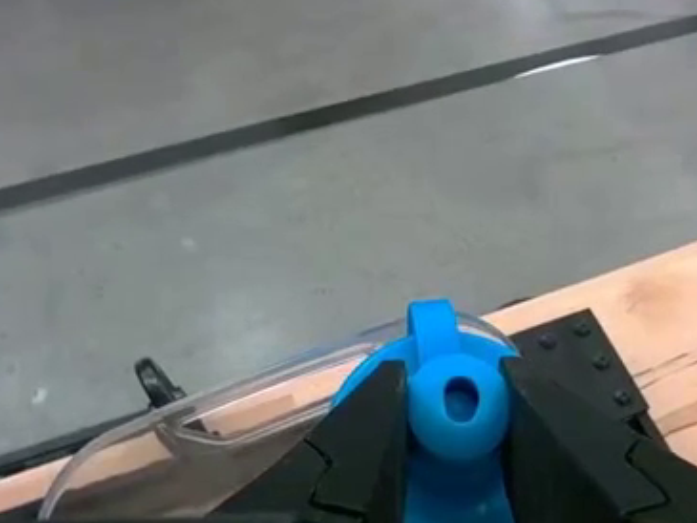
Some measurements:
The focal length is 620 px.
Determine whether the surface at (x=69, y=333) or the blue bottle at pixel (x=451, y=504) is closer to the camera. The blue bottle at pixel (x=451, y=504)
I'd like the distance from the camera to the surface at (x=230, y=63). About 186 centimetres
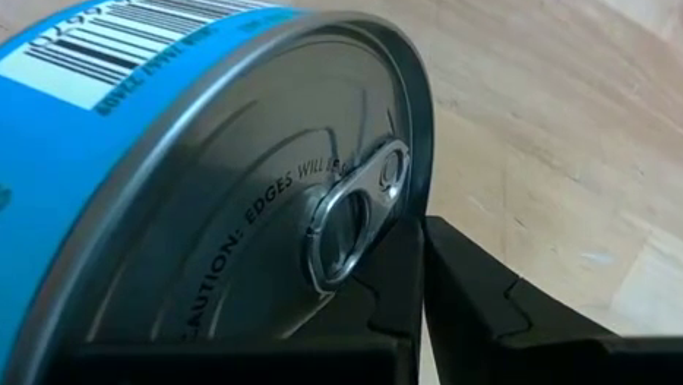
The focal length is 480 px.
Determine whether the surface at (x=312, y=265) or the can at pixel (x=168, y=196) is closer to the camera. The can at pixel (x=168, y=196)
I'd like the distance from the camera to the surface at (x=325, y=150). About 10 centimetres
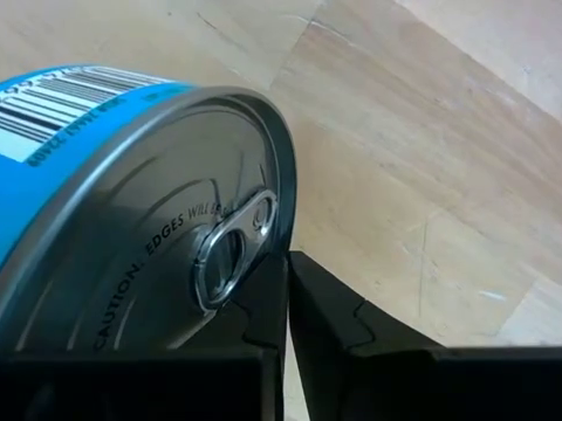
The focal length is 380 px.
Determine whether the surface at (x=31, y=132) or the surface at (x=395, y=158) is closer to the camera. The surface at (x=31, y=132)
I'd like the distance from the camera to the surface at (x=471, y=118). About 12 centimetres
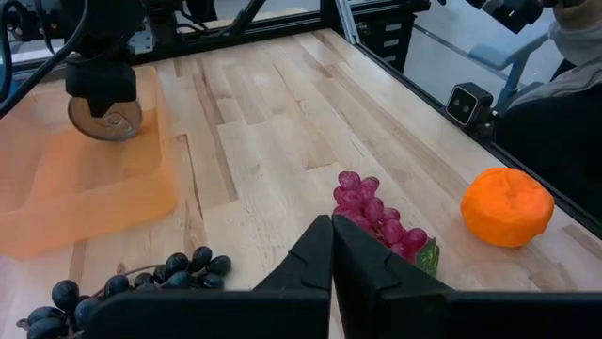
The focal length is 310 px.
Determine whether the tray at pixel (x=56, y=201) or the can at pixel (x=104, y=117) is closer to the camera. The tray
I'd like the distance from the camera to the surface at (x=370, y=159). About 39 centimetres
